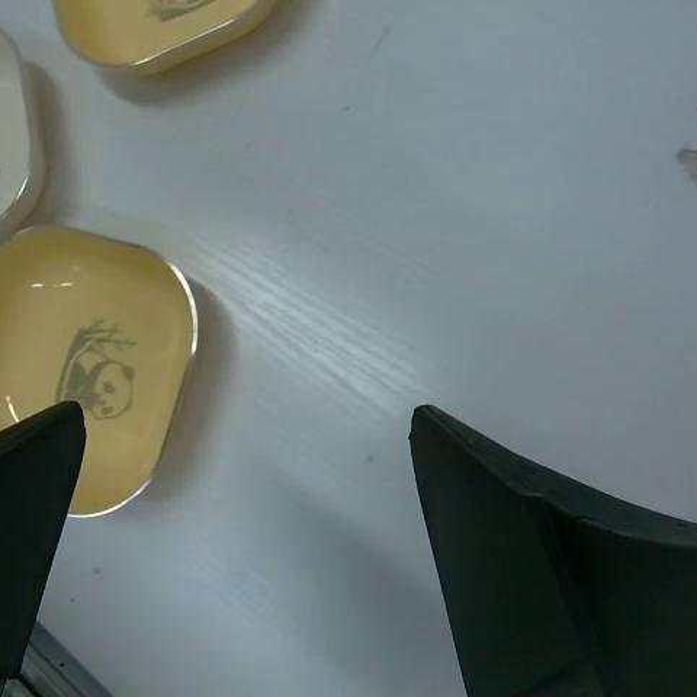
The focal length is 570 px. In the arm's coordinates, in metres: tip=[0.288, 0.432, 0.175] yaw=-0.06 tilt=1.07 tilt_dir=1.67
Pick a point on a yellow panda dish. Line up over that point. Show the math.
Yellow panda dish: at (74, 315)
Going straight down, the gripper lands at: (339, 433)
Error right in the image ≈ -0.153 m
Error up in the image ≈ 0.068 m
Image right, in the arm's axes = (cos(yaw), sin(yaw)) = (cos(-0.06), sin(-0.06)) = (0.998, -0.060)
Image up, in the arm's axes = (-sin(yaw), cos(yaw)) = (0.060, 0.998)
Move = error right × image right + error up × image up = -0.153 × (0.998, -0.060) + 0.068 × (0.060, 0.998) = (-0.149, 0.077) m
Goal = tip + move = (0.288, 0.432) + (-0.149, 0.077) = (0.139, 0.509) m
Distance to move = √((-0.149)² + 0.077²) = 0.168 m
Lined up to begin with (within 0.02 m)? 0.168 ≥ 0.02, so no
